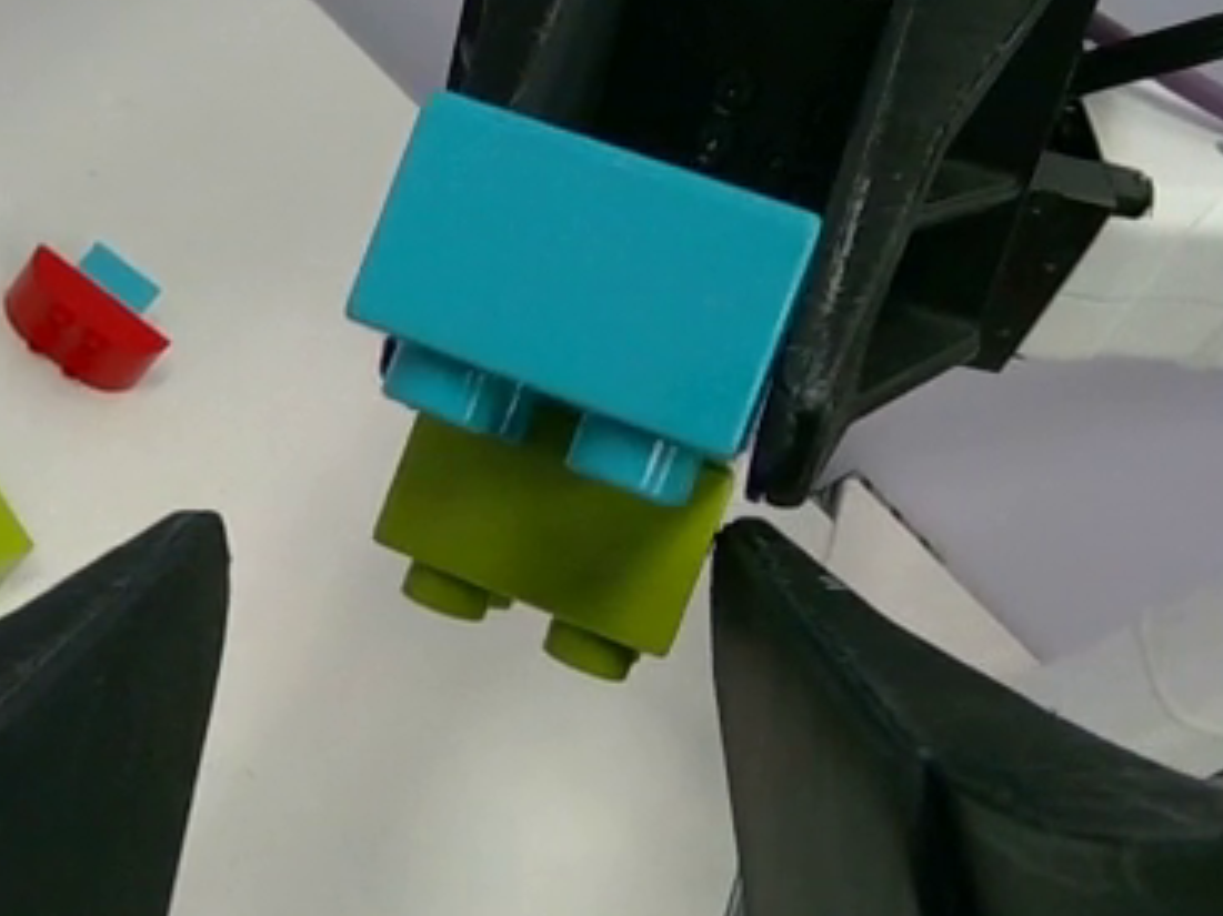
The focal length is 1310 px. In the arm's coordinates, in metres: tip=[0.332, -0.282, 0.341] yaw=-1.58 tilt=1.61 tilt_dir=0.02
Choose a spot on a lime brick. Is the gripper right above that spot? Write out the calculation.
Lime brick: at (554, 541)
Going straight down, the gripper lands at: (458, 540)
Gap right in the image ≈ -0.005 m (measured parallel to the ground, though from here the point appears right of the landing spot)
Gap up in the image ≈ -0.016 m
Image right, in the arm's axes = (cos(yaw), sin(yaw)) = (cos(-1.58), sin(-1.58)) = (-0.009, -1.000)
Image up, in the arm's axes = (-sin(yaw), cos(yaw)) = (1.000, -0.009)
Move = gap right * image right + gap up * image up = -0.005 * (-0.009, -1.000) + (-0.016) * (1.000, -0.009) = (-0.016, 0.005) m
Goal = tip + move = (0.332, -0.282) + (-0.016, 0.005) = (0.316, -0.277) m
Distance to move = sqrt((-0.016)^2 + 0.005^2) = 0.017 m
Lined up (within 0.02 m)? 0.017 < 0.02, so yes
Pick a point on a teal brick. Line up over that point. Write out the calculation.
Teal brick: at (591, 281)
Going straight down, the gripper lands at: (458, 540)
Gap right in the image ≈ -0.026 m (measured parallel to the ground, though from here the point appears right of the landing spot)
Gap up in the image ≈ -0.019 m (measured parallel to the ground, though from here the point appears above the landing spot)
Image right, in the arm's axes = (cos(yaw), sin(yaw)) = (cos(-1.58), sin(-1.58)) = (-0.009, -1.000)
Image up, in the arm's axes = (-sin(yaw), cos(yaw)) = (1.000, -0.009)
Move = gap right * image right + gap up * image up = -0.026 * (-0.009, -1.000) + (-0.019) * (1.000, -0.009) = (-0.019, 0.026) m
Goal = tip + move = (0.332, -0.282) + (-0.019, 0.026) = (0.313, -0.256) m
Distance to move = sqrt((-0.019)^2 + 0.026^2) = 0.032 m
Lined up before moving (within 0.02 m)? 0.032 >= 0.02, so no
